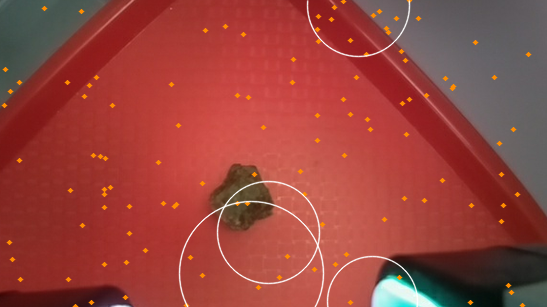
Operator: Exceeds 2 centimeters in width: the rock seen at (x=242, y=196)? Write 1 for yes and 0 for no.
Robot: 1
